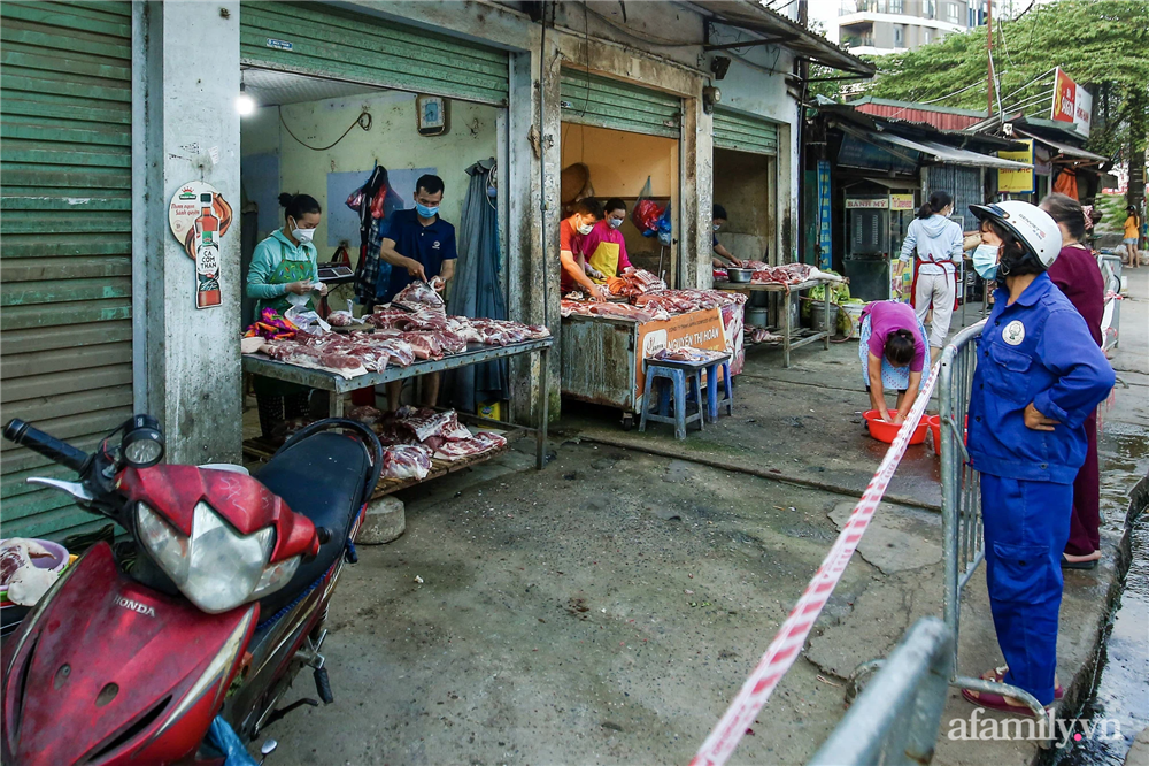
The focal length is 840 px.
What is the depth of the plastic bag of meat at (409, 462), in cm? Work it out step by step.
Edge pixels: (383, 462), (431, 462)
Real size ~ 31.5 cm
Size in the image = 431 - 383 = 48 px
Depth = focal length * real size / size in the image = 840 * 31.5 / 48 = 551.2 cm
